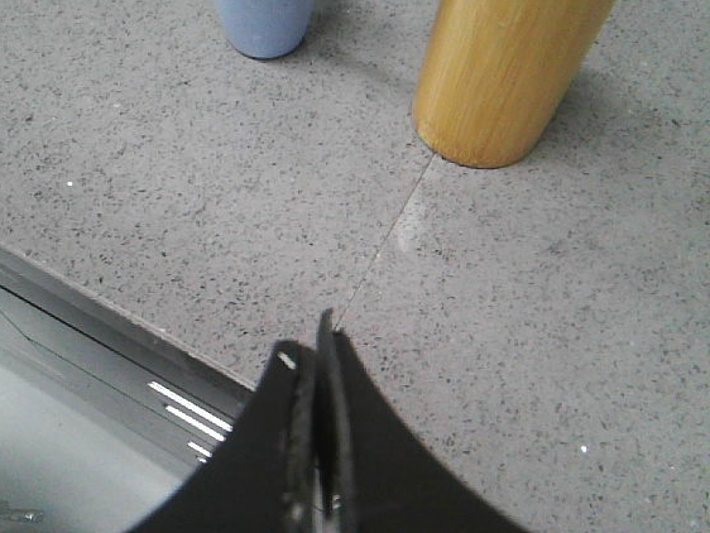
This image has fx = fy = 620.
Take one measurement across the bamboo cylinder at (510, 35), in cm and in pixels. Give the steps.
True span ≈ 7.4 cm
Edges: (437, 15), (582, 55)
Span in pixels = √((582 − 437)² + (55 − 15)²) = 150 px
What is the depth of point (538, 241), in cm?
34.8
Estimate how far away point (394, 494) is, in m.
0.067
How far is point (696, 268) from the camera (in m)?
0.341
